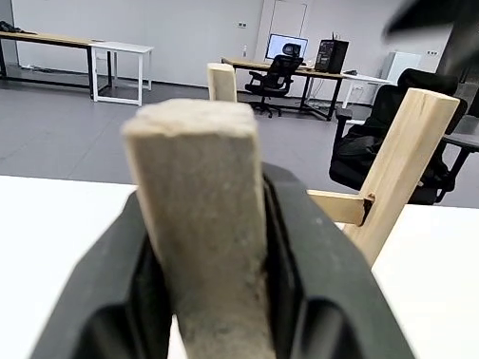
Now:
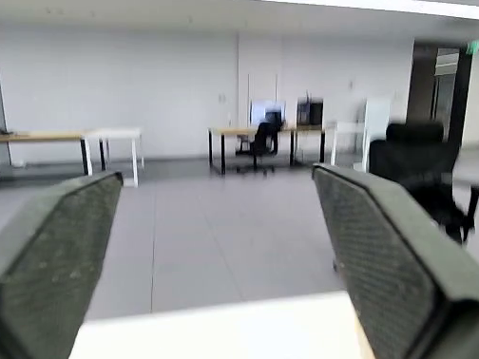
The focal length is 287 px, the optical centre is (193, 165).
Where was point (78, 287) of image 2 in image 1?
on the gripper
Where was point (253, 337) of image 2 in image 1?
hidden
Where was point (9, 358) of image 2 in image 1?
on the gripper
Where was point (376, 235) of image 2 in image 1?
on the gripper
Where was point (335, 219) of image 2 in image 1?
on the gripper
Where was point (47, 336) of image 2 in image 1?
on the gripper
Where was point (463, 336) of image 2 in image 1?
on the gripper
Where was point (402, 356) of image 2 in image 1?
on the gripper
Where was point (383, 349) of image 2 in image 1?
on the gripper
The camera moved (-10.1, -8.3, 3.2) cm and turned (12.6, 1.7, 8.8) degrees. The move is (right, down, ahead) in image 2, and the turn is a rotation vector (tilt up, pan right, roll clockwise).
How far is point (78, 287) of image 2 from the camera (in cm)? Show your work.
Same point in image 1: it moves with the camera, so can't triangulate
Depth by eye ≈ 7.0 cm
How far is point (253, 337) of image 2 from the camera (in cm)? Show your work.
Same point in image 1: hidden, so can't triangulate
Depth by eye ≈ 37.4 cm
